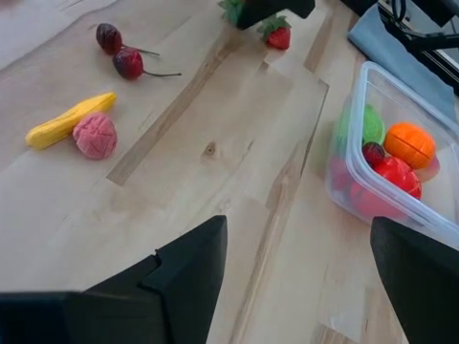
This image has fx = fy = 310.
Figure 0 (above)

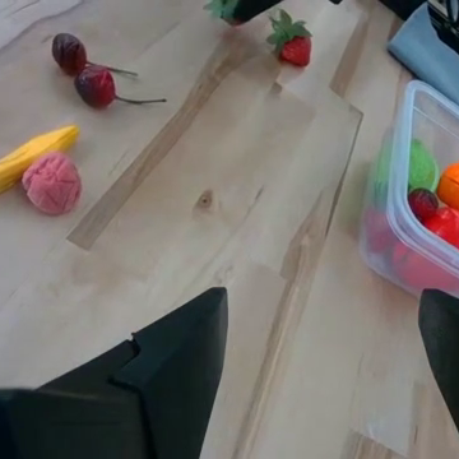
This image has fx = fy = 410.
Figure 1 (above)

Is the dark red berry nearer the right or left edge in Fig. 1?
left
